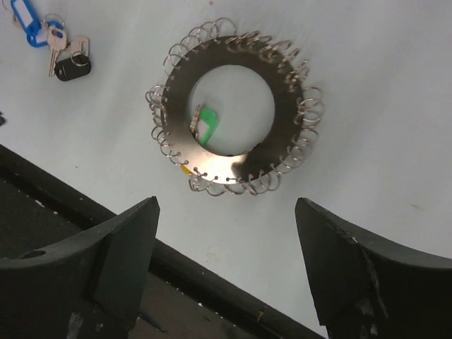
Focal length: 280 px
If an object sitting exactly at the photo's centre swapped places with the blue tag near [30, 20], which way would the blue tag near [30, 20] move, left or right? -> Right.
To tow the small silvery key near [57, 42] further from the centre of the photo, which side of it should the rope be tied to, left or right? -> Left.
